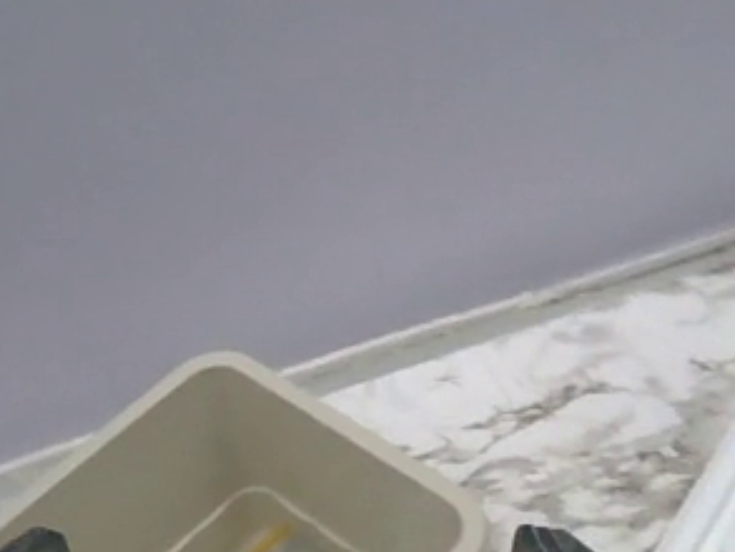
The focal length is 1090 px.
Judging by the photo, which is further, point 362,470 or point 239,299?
point 239,299

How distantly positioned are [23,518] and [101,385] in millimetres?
212

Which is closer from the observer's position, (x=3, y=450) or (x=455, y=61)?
(x=455, y=61)

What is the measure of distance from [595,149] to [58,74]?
0.364 meters

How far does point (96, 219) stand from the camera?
0.684 m

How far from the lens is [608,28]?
2.341 feet

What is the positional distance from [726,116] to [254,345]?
37.1 cm

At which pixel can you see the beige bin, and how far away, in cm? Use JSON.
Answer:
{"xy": [380, 470], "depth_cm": 54.1}

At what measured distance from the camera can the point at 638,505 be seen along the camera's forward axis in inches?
26.35

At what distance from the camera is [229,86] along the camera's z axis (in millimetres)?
658

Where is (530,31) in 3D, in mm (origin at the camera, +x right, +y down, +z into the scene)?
(100, -149, 698)

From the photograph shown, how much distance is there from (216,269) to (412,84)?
0.177m

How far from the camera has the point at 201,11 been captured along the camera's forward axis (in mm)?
625

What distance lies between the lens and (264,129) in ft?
2.239

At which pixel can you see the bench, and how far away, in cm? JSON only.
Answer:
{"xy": [583, 400], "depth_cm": 74.1}

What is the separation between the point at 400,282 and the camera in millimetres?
790

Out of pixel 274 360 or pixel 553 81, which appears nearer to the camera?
pixel 553 81

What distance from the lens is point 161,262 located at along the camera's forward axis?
71.8 cm

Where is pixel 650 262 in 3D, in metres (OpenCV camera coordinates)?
(0.213, -0.009, 0.832)
